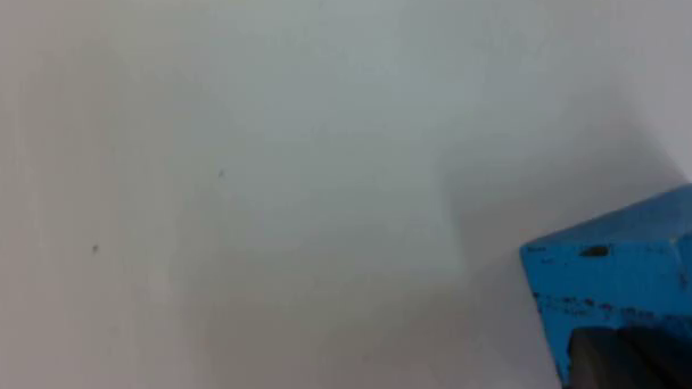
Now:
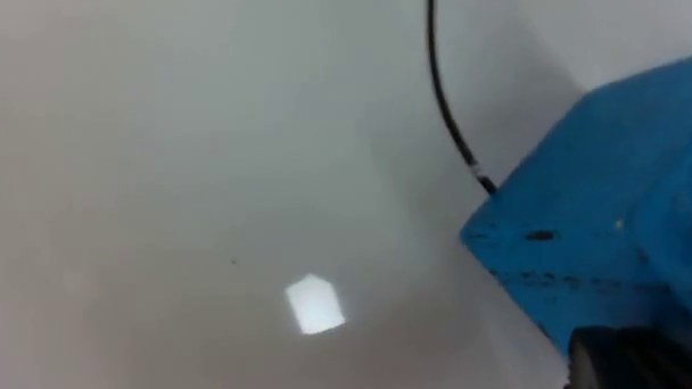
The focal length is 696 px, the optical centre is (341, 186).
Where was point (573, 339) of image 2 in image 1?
on the gripper
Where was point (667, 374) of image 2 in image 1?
on the gripper
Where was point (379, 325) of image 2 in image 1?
out of view
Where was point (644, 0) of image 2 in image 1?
out of view
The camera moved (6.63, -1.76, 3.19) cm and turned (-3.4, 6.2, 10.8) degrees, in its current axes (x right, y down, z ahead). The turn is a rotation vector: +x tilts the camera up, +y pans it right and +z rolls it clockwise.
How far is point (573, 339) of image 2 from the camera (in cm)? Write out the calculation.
Same point in image 1: it moves with the camera, so can't triangulate
Depth ≈ 11.7 cm
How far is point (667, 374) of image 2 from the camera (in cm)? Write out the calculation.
Same point in image 1: it moves with the camera, so can't triangulate
Depth ≈ 9.9 cm
